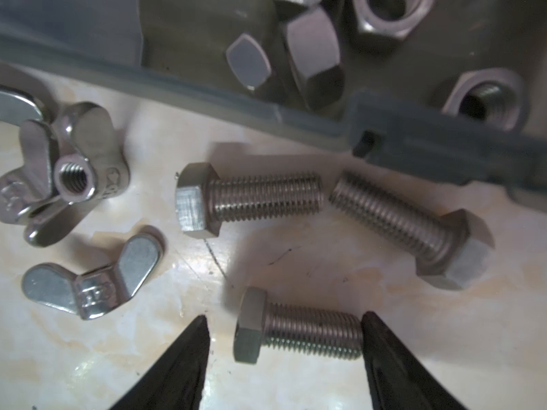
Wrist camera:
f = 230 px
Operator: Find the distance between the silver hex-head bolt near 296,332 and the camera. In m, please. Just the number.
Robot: 0.091
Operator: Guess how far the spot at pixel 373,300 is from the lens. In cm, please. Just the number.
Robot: 9.8
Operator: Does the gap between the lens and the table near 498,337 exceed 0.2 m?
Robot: no
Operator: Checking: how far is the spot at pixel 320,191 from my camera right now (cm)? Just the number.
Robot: 8.0
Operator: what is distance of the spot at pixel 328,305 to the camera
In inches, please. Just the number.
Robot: 4.0
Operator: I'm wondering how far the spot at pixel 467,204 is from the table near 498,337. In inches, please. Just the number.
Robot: 2.2
